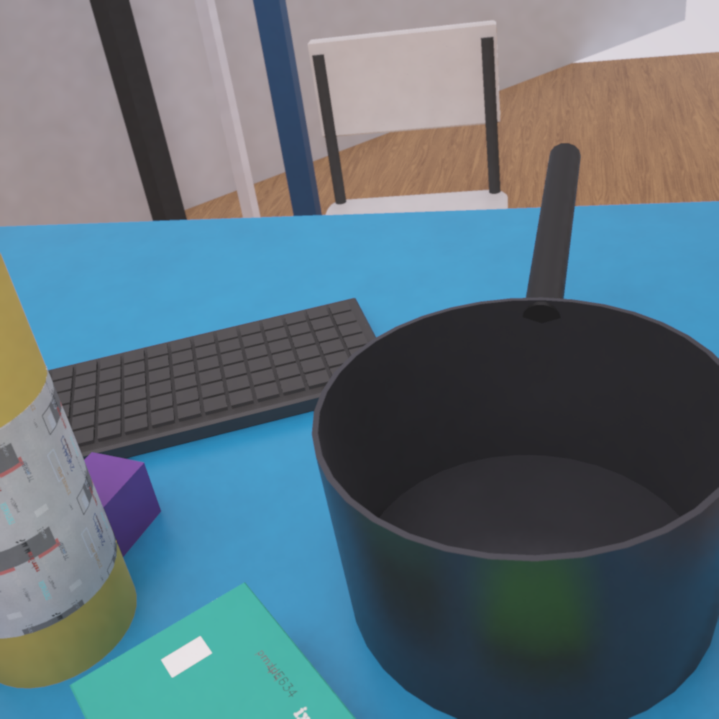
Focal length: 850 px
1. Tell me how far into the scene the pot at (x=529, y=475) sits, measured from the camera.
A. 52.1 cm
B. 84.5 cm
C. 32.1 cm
A. 52.1 cm
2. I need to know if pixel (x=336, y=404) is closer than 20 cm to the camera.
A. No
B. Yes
A. No
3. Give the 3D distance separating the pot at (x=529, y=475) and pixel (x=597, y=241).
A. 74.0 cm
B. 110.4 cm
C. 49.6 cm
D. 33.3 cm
D. 33.3 cm
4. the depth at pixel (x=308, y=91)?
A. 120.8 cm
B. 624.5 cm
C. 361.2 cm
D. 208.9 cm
C. 361.2 cm
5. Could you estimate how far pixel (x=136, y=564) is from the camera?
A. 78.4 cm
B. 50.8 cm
B. 50.8 cm
